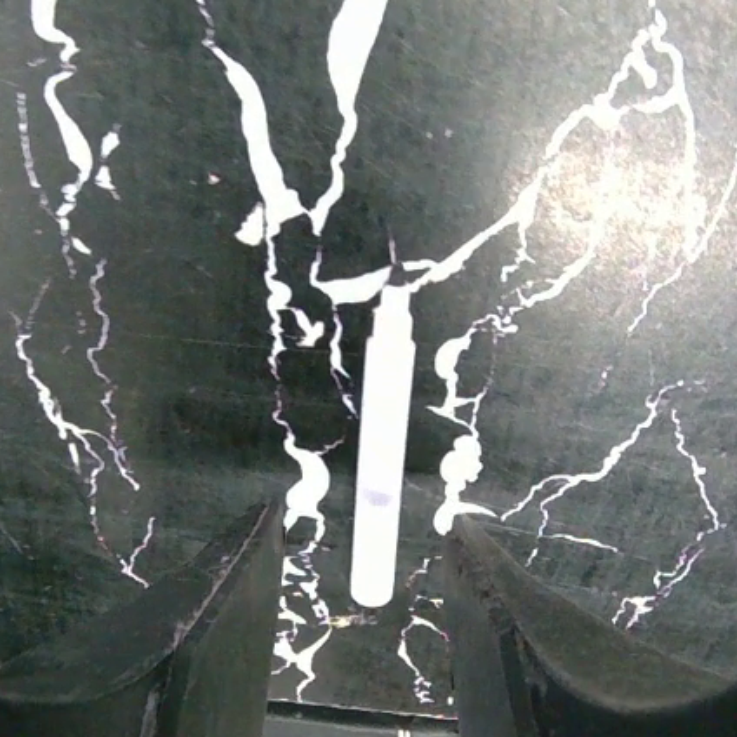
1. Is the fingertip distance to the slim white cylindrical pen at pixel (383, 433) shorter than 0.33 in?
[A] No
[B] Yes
A
